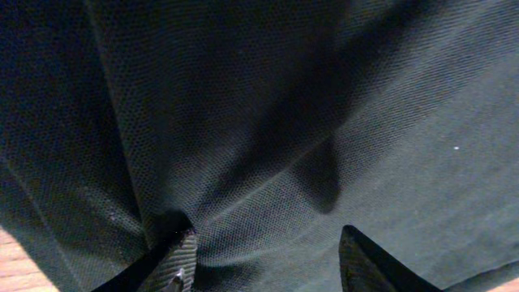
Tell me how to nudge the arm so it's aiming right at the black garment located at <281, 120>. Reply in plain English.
0.7 centimetres right and 4.4 centimetres up should do it.
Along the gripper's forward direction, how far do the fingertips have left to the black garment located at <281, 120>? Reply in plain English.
0.6 centimetres in the pointing direction.
